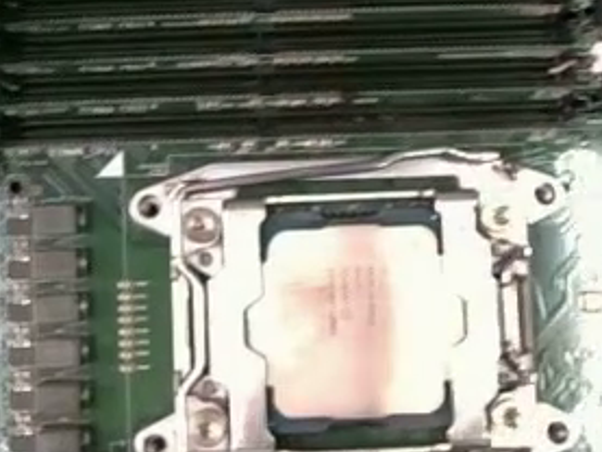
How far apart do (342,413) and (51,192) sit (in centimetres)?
8.5

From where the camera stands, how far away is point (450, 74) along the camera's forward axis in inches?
8.07

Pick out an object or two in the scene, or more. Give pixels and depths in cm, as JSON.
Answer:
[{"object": "cpu", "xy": [350, 320], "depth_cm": 19.7}, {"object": "metal-framed socket", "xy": [231, 361], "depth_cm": 19.7}]

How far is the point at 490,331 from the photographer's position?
0.654ft

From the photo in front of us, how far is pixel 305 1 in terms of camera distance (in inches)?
8.02

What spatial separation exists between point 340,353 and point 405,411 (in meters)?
0.020

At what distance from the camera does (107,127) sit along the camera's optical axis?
20.3cm

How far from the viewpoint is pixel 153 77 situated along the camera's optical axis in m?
0.202

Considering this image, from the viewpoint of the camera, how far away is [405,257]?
0.650 feet

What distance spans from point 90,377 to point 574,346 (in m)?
0.114

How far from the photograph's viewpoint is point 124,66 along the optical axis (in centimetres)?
20.4

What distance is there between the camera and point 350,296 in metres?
0.197

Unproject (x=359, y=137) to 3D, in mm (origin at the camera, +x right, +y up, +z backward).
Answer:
(14, 21, -206)

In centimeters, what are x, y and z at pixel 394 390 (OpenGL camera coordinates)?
(2.1, -3.7, -19.7)

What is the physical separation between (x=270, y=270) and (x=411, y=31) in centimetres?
6.6
